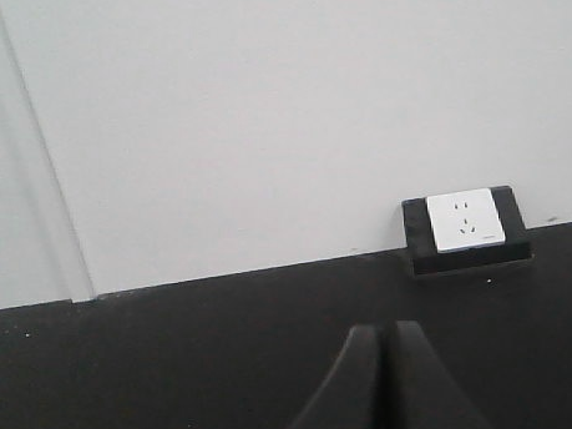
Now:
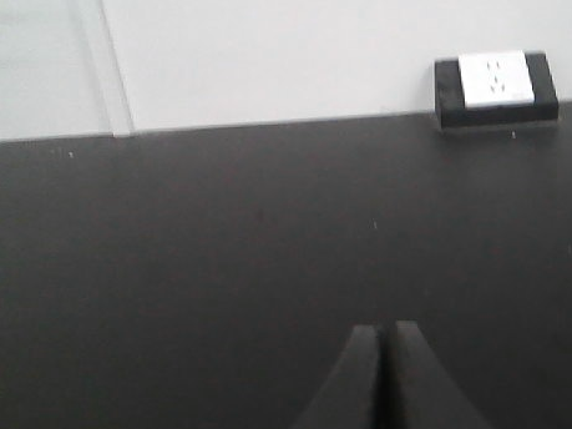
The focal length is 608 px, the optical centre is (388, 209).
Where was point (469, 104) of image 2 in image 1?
[440, 248]
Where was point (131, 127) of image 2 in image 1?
[92, 292]
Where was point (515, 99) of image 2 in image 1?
[486, 240]
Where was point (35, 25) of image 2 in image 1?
out of view
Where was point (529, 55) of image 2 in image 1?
[495, 191]
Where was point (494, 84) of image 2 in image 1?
[464, 227]
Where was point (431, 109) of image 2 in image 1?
[402, 248]
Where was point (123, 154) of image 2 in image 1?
[83, 330]
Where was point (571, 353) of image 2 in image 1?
out of view
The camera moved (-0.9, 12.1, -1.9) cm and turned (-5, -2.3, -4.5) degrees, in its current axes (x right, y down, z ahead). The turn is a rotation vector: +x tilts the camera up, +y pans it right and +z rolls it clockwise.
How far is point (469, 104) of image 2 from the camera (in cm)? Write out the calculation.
In image 1: (440, 248)
Lens distortion: small
Corrected for the turn = (440, 248) rotated by (5, 2.3, 4.5) degrees = (463, 200)
Disparity in y = 200 − 104 = 96 px
Pixels from centre = 200 − 209 = -9 px
Depth = (focal length × move down − pixels from centre × move ahead) / disparity = (608 × 12.1 − (-9) × (-1.9)) / 96 = (7356.8 − 17.1) / 96 = 7339.7 / 96 = 76.5 cm
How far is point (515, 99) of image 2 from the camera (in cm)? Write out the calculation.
In image 1: (486, 240)
Lens distortion: small
Corrected for the turn = (486, 240) rotated by (5, 2.3, 4.5) degrees = (510, 196)
Disparity in y = 196 − 99 = 97 px
Pixels from centre = 196 − 209 = -13 px
Depth = (focal length × move down − pixels from centre × move ahead) / disparity = (608 × 12.1 − (-13) × (-1.9)) / 97 = (7356.8 − 24.7) / 97 = 7332.1 / 97 = 75.6 cm
